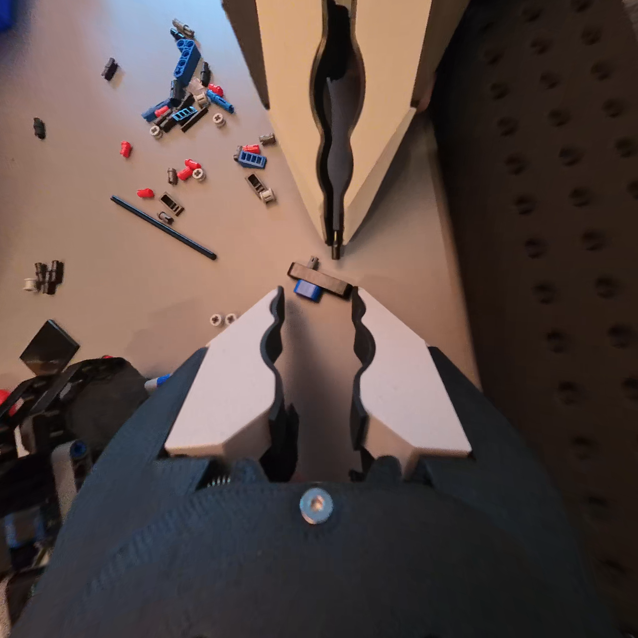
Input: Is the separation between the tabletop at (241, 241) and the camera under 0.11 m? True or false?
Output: false
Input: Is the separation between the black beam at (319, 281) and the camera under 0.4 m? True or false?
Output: true
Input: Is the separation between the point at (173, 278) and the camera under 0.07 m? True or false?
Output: false
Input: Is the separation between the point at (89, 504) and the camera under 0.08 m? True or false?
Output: true
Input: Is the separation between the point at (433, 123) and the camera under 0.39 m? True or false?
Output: true
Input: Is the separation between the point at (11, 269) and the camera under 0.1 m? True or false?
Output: false
